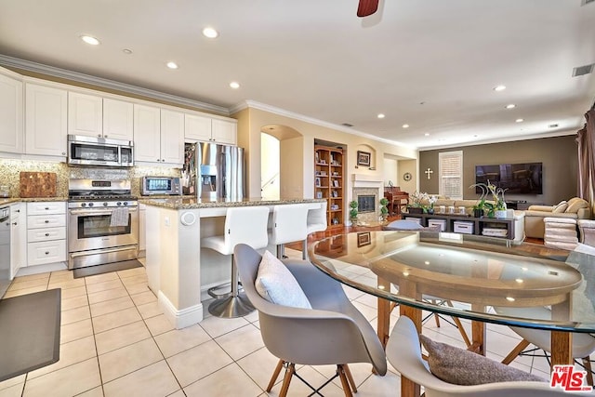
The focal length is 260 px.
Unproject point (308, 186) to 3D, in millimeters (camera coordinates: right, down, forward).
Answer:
(246, -279, 5953)

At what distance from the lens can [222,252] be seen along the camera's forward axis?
6.81 feet

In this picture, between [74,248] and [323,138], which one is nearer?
[74,248]

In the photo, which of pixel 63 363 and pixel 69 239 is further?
pixel 69 239

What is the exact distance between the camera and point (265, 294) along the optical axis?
1.04 metres

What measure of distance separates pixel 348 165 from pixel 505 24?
4.61m

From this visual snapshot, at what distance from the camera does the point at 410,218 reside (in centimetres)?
510

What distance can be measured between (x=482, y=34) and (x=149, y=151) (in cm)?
458

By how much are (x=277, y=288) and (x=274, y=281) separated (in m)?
0.03

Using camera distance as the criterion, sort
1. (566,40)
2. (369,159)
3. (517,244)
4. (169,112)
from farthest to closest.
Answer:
(369,159), (169,112), (566,40), (517,244)

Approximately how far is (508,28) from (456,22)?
580 millimetres

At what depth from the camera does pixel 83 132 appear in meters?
3.54

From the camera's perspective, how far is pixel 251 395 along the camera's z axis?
135 cm

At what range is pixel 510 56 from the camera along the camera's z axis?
314 centimetres

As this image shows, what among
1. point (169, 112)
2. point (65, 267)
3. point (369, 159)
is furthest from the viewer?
point (369, 159)

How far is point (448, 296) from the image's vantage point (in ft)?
3.90

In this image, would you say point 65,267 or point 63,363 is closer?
point 63,363

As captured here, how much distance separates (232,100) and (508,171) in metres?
8.60

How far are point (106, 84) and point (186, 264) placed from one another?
3495 millimetres

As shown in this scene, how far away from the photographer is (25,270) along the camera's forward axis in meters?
3.08

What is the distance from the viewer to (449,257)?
1757 millimetres

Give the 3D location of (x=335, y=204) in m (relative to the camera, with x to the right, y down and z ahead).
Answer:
(1.06, 0.16, 7.27)

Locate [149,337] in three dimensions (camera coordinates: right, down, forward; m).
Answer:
(-1.08, 1.00, 1.87)
